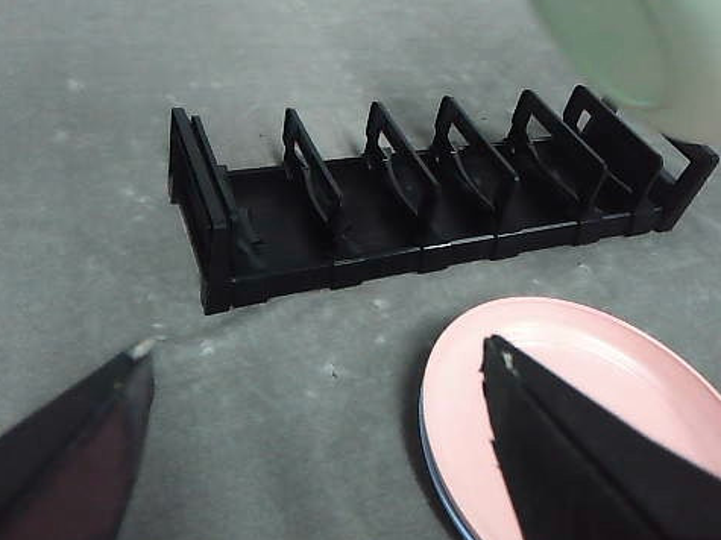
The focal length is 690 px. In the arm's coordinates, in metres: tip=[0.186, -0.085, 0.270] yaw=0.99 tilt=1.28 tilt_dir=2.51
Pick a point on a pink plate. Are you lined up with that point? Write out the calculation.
Pink plate: pixel (632, 384)
Where the gripper would land if lowered vertically: below the image
Error right in the image ≈ 0.237 m
Error up in the image ≈ 0.198 m
Image right, in the arm's axes = (cos(yaw), sin(yaw)) = (cos(0.99), sin(0.99)) = (0.549, 0.836)
Image up, in the arm's axes = (-sin(yaw), cos(yaw)) = (-0.836, 0.549)
Move = error right · image right + error up · image up = 0.237 · (0.549, 0.836) + 0.198 · (-0.836, 0.549) = (-0.035, 0.307) m
Goal = tip + move = (0.186, -0.085) + (-0.035, 0.307) = (0.151, 0.222) m
Length of the move = √((-0.035)² + 0.307²) = 0.309 m
Lined up (within 0.02 m)? 0.309 ≥ 0.02, so no
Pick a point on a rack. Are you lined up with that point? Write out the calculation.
Rack: pixel (430, 196)
Where the gripper would land if lowered vertically: below the image
Error right in the image ≈ 0.100 m
Error up in the image ≈ 0.285 m
Image right, in the arm's axes = (cos(yaw), sin(yaw)) = (cos(0.99), sin(0.99)) = (0.549, 0.836)
Image up, in the arm's axes = (-sin(yaw), cos(yaw)) = (-0.836, 0.549)
Move = error right · image right + error up · image up = 0.100 · (0.549, 0.836) + 0.285 · (-0.836, 0.549) = (-0.183, 0.240) m
Goal = tip + move = (0.186, -0.085) + (-0.183, 0.240) = (0.003, 0.155) m
Length of the move = √((-0.183)² + 0.240²) = 0.302 m
Lined up (within 0.02 m)? 0.302 ≥ 0.02, so no
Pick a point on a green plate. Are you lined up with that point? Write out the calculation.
Green plate: pixel (635, 12)
Where the gripper would land if lowered vertically: below the image
Error right in the image ≈ 0.135 m
Error up in the image ≈ 0.200 m
Image right, in the arm's axes = (cos(yaw), sin(yaw)) = (cos(0.99), sin(0.99)) = (0.549, 0.836)
Image up, in the arm's axes = (-sin(yaw), cos(yaw)) = (-0.836, 0.549)
Move = error right · image right + error up · image up = 0.135 · (0.549, 0.836) + 0.200 · (-0.836, 0.549) = (-0.093, 0.223) m
Goal = tip + move = (0.186, -0.085) + (-0.093, 0.223) = (0.093, 0.138) m
Length of the move = √((-0.093)² + 0.223²) = 0.242 m
Lined up (within 0.02 m)? 0.242 ≥ 0.02, so no
